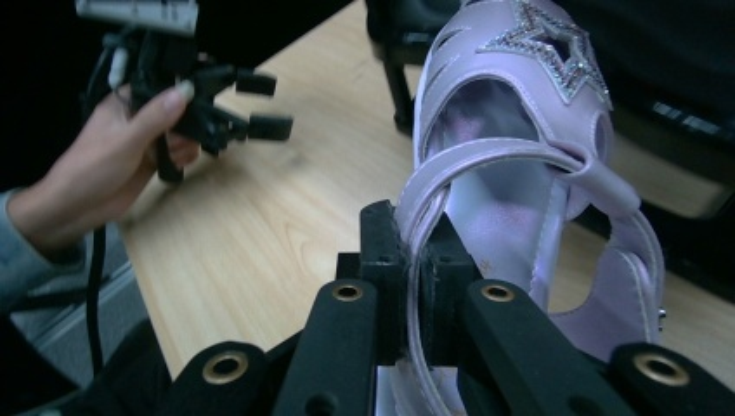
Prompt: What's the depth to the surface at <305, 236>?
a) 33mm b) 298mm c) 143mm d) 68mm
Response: b)

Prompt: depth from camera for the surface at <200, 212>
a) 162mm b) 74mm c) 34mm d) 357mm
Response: d)

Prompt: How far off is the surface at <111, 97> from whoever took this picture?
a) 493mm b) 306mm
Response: b)

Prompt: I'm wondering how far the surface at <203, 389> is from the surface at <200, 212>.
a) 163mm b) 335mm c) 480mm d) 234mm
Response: b)

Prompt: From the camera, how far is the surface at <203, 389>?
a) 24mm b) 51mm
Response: b)

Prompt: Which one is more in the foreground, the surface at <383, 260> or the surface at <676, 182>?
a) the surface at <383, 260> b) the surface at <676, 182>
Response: a)

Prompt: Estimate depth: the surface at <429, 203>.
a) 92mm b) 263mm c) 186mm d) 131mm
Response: a)

